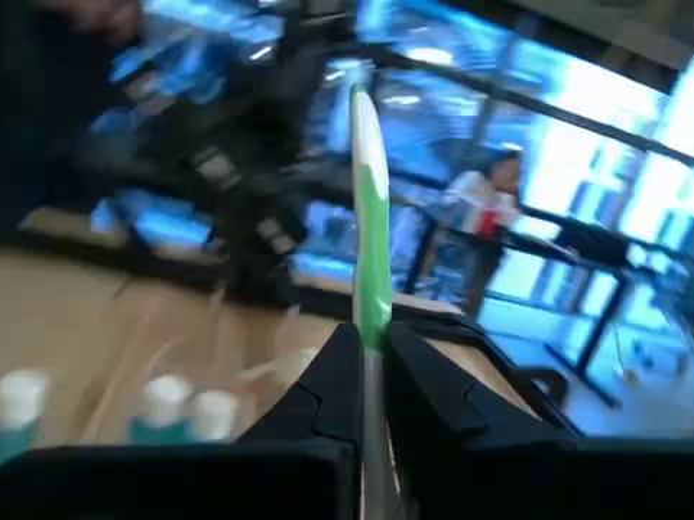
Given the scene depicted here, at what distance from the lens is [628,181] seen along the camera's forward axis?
3.541 meters

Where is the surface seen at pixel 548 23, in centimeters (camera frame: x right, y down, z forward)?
(135.0, -158.6, 316.1)

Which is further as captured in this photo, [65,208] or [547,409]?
[65,208]

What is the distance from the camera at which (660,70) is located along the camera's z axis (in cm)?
327.8

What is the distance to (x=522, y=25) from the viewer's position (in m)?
3.158

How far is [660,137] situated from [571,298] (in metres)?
1.313

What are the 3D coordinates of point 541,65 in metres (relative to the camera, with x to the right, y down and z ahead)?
(1.339, -1.342, 3.256)

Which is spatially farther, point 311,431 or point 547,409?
point 547,409

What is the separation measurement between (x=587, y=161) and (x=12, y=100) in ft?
12.177

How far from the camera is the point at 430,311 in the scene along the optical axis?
0.808m

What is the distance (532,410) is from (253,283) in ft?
1.329

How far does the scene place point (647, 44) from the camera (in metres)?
3.216

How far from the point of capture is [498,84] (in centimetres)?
330.2

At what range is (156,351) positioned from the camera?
1.566ft

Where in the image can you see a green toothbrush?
[365,217]

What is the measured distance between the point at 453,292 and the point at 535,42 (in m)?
1.803

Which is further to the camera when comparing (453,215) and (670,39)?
(670,39)

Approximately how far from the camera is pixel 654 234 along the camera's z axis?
366.6 centimetres
